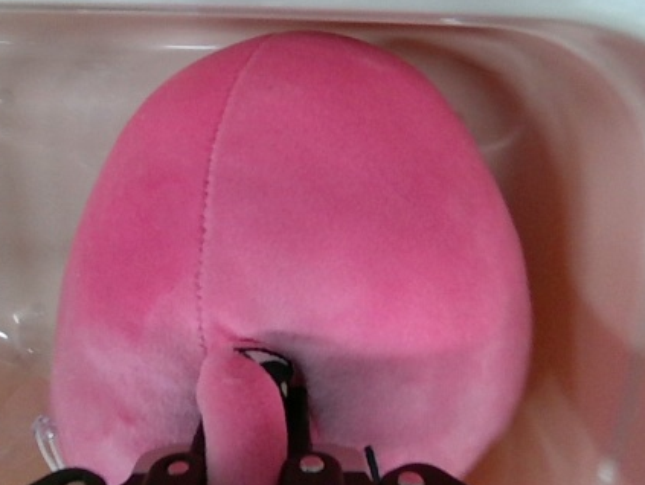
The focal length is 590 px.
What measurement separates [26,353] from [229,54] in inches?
8.58

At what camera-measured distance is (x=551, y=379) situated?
25.4cm

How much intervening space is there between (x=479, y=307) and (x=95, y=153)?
0.18 metres

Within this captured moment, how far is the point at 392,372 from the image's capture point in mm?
156

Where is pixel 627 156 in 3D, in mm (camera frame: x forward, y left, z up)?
(187, -96, 27)

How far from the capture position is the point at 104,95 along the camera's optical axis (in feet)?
0.81

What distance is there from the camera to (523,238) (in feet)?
0.81

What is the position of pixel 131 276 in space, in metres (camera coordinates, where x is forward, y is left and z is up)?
(0.152, 0.050, -0.009)

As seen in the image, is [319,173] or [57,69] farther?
[57,69]

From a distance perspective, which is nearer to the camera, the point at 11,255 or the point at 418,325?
the point at 418,325

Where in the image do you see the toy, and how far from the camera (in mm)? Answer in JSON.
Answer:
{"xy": [238, 444], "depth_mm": 115}

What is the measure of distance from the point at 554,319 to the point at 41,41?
0.24m

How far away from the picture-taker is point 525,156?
0.774 ft

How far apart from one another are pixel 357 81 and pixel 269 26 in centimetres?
5.6

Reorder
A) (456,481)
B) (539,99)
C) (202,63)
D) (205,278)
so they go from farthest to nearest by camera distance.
1. (539,99)
2. (202,63)
3. (205,278)
4. (456,481)

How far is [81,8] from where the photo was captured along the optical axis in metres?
0.10

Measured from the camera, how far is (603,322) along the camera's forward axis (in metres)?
0.23

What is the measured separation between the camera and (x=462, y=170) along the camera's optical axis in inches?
6.63
